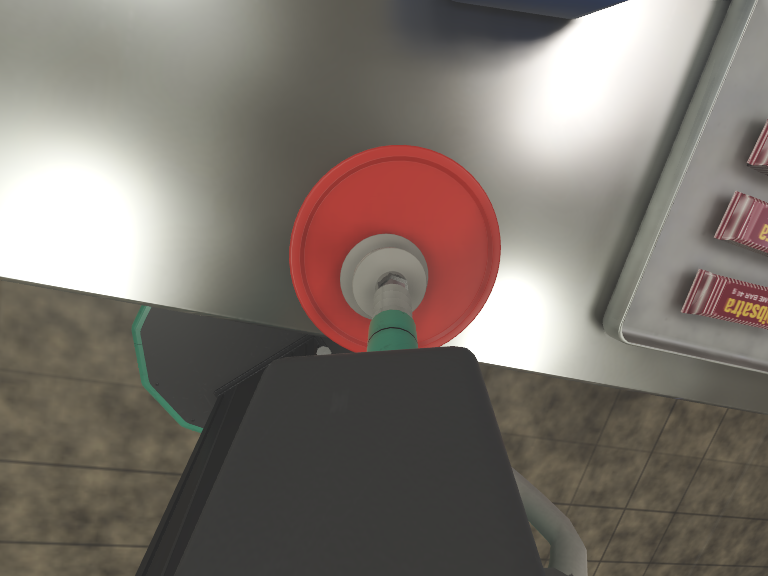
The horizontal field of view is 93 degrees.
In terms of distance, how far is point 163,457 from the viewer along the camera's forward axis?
46.53 inches

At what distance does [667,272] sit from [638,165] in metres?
0.097

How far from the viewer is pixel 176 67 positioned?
21.3cm

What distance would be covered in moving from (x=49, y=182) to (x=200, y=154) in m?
0.087

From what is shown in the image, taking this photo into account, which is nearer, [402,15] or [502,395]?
[402,15]

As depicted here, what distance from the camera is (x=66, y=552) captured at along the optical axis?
1203 mm

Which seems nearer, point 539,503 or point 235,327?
point 539,503

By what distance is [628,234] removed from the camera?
298 mm

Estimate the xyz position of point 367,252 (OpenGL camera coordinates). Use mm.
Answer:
(-8, 17, -174)

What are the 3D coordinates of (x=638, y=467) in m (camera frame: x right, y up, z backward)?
(1.124, -0.793, -1.603)

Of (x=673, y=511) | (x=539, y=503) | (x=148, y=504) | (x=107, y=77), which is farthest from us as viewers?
(x=673, y=511)

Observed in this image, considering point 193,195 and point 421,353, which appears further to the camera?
point 193,195

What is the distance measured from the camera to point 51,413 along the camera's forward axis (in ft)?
3.550

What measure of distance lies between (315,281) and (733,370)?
0.428 meters

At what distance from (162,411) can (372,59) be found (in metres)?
1.262

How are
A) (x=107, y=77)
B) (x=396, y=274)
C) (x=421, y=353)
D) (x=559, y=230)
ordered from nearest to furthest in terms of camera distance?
1. (x=421, y=353)
2. (x=396, y=274)
3. (x=107, y=77)
4. (x=559, y=230)

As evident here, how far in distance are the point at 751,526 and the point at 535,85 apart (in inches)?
108.91

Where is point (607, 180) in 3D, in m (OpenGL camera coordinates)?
(0.174, 0.083, -0.282)

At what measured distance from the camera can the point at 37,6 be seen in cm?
19.4

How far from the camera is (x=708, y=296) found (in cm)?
30.5

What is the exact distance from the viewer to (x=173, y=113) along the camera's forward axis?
0.715 feet

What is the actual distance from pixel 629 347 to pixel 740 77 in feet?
0.742

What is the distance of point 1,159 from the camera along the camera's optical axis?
208 millimetres
